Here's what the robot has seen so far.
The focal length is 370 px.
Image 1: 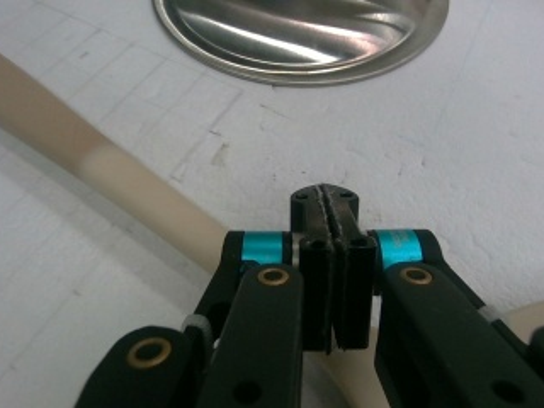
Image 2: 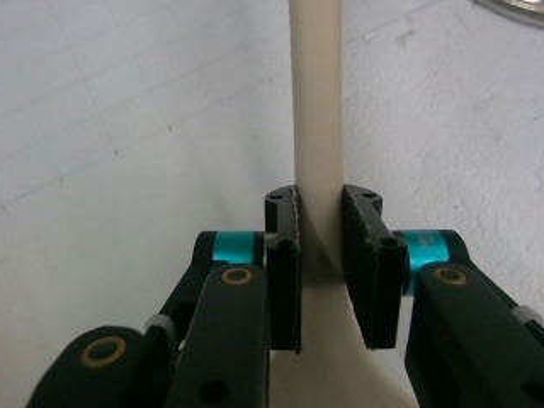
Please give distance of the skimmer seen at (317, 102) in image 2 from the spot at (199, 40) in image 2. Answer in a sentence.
The real-world distance between the skimmer seen at (317, 102) in image 2 and the spot at (199, 40) in image 2 is approximately 8.8 centimetres.
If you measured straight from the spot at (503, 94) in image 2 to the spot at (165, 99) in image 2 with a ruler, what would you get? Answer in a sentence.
A straight line from the spot at (503, 94) in image 2 to the spot at (165, 99) in image 2 would be 14.6 centimetres long.
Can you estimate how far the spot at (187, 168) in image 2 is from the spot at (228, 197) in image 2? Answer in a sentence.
The straight-line distance between the spot at (228, 197) in image 2 and the spot at (187, 168) in image 2 is 2.1 centimetres.
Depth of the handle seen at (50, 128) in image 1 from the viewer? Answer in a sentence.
The handle seen at (50, 128) in image 1 has a depth from the camera of 13.6 centimetres.
